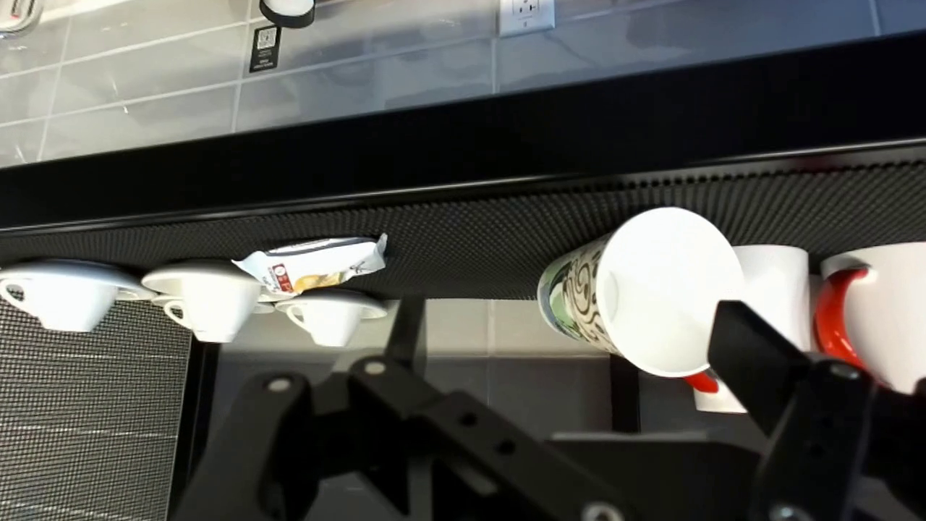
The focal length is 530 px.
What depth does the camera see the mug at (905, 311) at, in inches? ~13.0 in
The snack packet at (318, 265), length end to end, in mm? ~87 mm
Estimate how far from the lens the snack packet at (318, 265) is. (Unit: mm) ~352 mm
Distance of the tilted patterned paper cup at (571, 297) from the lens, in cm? ~30.7 cm
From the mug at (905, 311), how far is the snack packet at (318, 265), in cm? ~37.3 cm
